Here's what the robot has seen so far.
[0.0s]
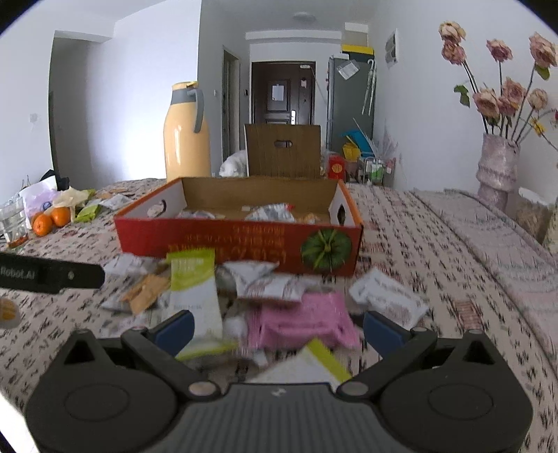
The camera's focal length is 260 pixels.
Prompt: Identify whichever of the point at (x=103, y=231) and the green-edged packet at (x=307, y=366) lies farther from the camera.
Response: the point at (x=103, y=231)

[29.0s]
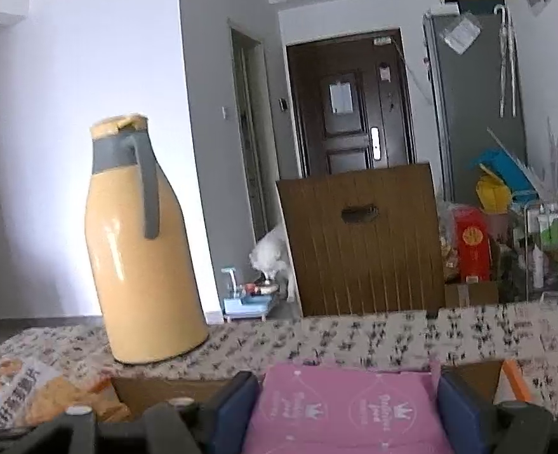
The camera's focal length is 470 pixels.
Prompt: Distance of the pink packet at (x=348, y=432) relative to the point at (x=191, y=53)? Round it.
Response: 304 cm

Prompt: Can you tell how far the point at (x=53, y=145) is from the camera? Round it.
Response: 313 cm

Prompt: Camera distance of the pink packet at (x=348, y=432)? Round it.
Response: 10 cm

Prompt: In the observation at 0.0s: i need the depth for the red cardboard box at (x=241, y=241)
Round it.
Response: 30 cm

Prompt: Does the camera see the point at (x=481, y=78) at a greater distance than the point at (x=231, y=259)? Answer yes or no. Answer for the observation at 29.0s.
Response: no

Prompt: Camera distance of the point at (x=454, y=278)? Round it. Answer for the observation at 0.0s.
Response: 30 cm

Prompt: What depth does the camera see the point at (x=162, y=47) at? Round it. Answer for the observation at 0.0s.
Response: 209 cm

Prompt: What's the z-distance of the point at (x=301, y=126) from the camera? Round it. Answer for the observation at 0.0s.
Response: 124 cm

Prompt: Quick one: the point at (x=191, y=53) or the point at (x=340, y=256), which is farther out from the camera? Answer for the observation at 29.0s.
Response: the point at (x=191, y=53)

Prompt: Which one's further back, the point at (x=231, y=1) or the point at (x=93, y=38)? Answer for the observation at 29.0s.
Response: the point at (x=231, y=1)

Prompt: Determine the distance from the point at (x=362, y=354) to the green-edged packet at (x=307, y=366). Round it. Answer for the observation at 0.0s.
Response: 6 cm

